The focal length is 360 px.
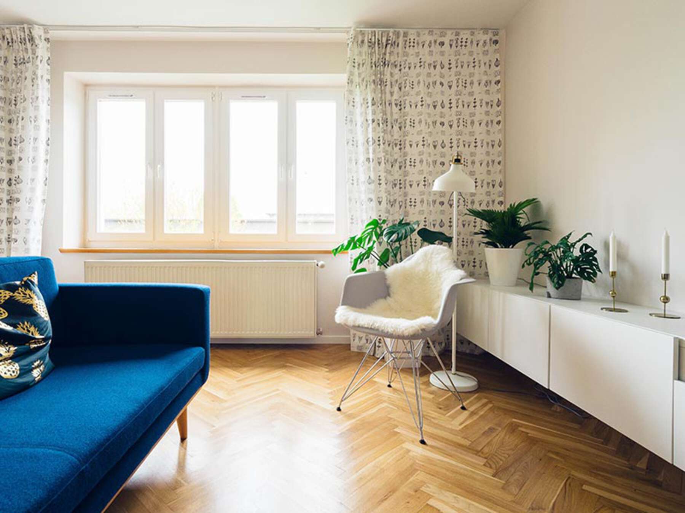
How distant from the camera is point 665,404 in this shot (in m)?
1.17

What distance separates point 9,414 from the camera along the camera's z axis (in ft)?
3.09

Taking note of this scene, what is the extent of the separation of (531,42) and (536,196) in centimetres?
108

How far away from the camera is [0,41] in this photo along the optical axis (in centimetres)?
283

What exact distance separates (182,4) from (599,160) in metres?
2.87

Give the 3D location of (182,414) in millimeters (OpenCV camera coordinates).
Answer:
(-709, 703, 1615)

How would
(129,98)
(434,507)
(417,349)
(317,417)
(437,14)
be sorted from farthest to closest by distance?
(129,98) → (437,14) → (417,349) → (317,417) → (434,507)

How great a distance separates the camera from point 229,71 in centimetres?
301

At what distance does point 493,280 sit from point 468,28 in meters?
2.01

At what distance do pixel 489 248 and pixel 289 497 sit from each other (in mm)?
1805

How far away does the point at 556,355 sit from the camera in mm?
1689

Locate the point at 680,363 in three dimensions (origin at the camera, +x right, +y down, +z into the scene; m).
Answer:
(1.05, 0.33, 1.13)

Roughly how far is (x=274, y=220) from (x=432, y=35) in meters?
1.96

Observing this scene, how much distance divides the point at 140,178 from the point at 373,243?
2.18m

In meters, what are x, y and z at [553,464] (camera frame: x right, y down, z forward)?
(0.89, 0.87, 1.53)

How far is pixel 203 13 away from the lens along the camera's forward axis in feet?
8.73

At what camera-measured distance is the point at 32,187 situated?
282cm

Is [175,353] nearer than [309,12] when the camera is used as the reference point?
Yes

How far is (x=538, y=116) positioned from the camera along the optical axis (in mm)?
2469

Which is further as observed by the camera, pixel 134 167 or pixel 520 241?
pixel 134 167

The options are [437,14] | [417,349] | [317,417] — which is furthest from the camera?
[437,14]

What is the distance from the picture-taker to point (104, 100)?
324 cm

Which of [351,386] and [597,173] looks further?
[351,386]
